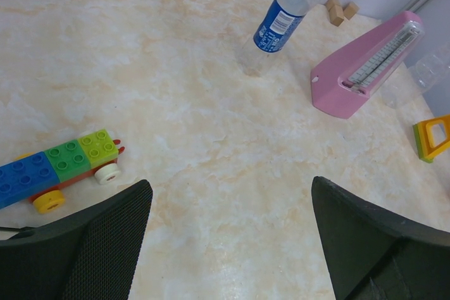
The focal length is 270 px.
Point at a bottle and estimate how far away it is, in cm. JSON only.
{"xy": [290, 8], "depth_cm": 38.5}
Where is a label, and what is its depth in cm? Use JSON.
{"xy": [278, 25], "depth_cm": 40.6}
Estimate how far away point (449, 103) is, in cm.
74.6
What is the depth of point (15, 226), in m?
0.274
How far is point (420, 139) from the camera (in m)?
0.631
